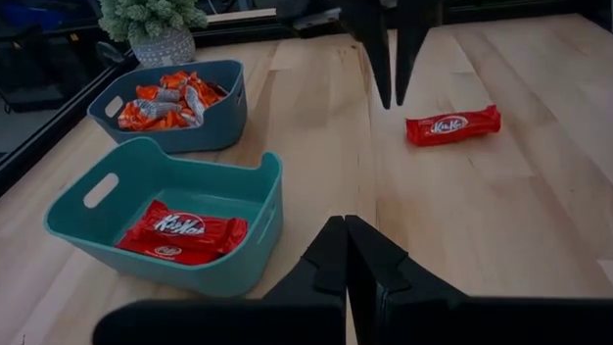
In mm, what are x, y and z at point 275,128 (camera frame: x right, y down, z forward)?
(-35, -49, 359)

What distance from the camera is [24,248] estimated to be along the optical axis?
10.93 inches

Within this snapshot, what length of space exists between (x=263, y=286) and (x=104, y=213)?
5.80 inches

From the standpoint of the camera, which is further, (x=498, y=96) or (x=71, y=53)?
(x=71, y=53)

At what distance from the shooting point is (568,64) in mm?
381

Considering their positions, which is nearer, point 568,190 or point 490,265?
point 490,265

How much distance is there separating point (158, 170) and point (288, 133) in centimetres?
13.6

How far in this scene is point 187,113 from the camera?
1.120ft

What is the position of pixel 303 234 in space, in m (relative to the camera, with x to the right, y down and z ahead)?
(-0.003, 0.049, 0.250)

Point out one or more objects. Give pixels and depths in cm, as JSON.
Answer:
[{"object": "teal bin", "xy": [220, 183], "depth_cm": 27.8}, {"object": "blue-grey bin", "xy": [225, 121], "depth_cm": 32.3}]

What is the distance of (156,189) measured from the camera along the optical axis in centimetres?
29.6

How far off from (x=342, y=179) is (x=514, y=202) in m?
0.139

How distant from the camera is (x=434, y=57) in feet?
1.437

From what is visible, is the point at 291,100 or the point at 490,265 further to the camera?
the point at 291,100

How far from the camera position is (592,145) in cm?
27.8

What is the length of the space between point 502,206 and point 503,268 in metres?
0.056

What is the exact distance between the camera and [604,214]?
0.743 ft

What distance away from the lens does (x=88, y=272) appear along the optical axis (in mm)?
250
